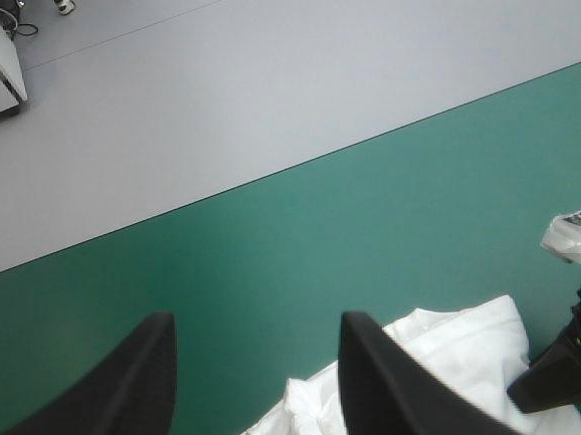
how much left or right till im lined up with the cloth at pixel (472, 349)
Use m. right by 0.196 m
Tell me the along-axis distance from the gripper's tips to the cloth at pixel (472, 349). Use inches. 10.9 in
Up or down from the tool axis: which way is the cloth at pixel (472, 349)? down
